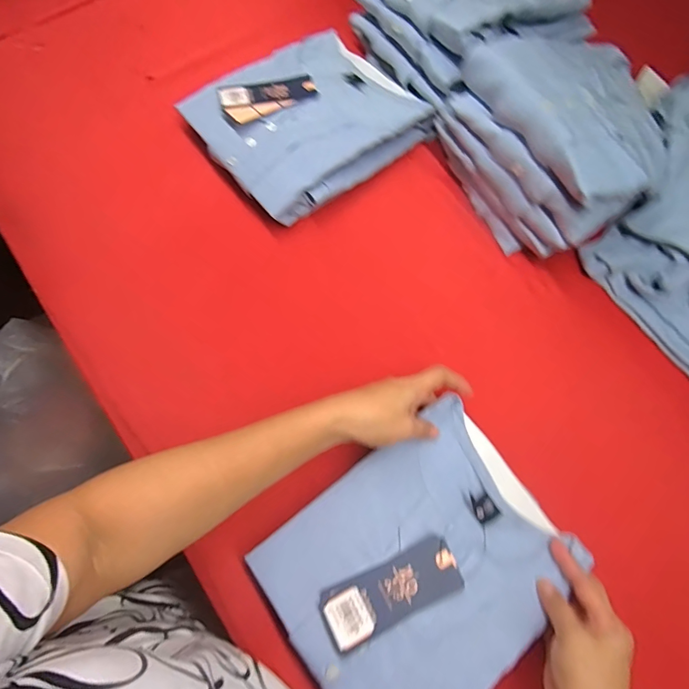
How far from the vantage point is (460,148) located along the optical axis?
49.8cm

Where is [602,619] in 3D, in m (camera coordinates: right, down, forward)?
(0.207, 0.222, 0.338)

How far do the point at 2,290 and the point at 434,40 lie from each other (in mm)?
1501

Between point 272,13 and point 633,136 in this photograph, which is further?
point 272,13

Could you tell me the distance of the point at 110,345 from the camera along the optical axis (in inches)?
22.79

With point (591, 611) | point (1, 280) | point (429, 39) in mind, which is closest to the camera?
point (591, 611)

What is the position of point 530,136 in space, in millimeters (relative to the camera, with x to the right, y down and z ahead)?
(185, -207, 417)

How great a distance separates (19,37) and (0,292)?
3.383ft

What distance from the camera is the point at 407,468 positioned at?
40.6 centimetres

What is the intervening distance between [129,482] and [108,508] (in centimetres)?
2.0

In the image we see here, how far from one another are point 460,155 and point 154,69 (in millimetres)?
453

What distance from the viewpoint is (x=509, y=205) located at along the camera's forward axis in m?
0.475

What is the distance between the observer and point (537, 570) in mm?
389

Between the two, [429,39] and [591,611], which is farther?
[429,39]

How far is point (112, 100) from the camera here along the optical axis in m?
0.565

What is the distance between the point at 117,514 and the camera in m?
0.281

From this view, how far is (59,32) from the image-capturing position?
1.998 ft

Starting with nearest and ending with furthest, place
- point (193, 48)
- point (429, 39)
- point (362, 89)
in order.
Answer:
point (429, 39) < point (362, 89) < point (193, 48)

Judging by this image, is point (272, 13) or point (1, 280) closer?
point (272, 13)

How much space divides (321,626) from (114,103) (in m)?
0.666

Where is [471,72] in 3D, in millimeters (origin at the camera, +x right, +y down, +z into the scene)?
(137, -294, 452)

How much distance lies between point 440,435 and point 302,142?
376mm

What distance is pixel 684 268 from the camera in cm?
47.3
